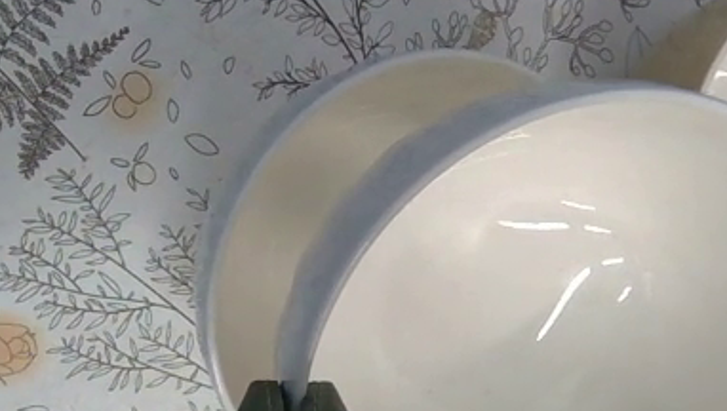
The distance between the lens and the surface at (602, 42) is 29.2 cm.
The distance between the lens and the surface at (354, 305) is 17.1 cm.
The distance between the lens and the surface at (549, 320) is 18.6 cm.
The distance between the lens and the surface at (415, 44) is 26.4 cm.
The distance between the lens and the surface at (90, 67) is 22.5 cm.
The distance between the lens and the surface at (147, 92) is 23.2 cm.
